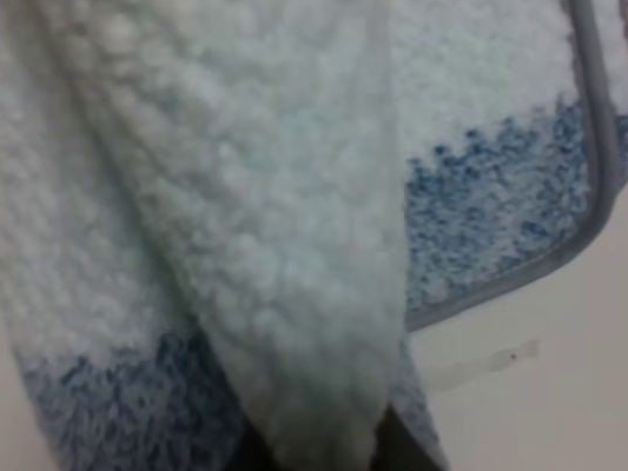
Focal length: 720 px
Query: Has the spot at (x=482, y=445) got more than 190 mm of space between it and the camera?
Result: Yes.
Query: What's the range from the camera to the spot at (x=572, y=436)? Measure in mm.
Result: About 253 mm.
Query: Can you measure the spot at (x=593, y=331) to the spot at (x=410, y=119)? Measure in mm.
Result: About 107 mm.
Query: Nearer to camera: the spot at (x=593, y=331), or the spot at (x=514, y=125)?
Result: The spot at (x=514, y=125).
Query: Let me know the depth of the spot at (x=434, y=253). Measure in mm.
Result: About 195 mm.
Query: Which is closer to the camera if you compare the spot at (x=462, y=352) and the spot at (x=410, y=119)?
Result: The spot at (x=410, y=119).
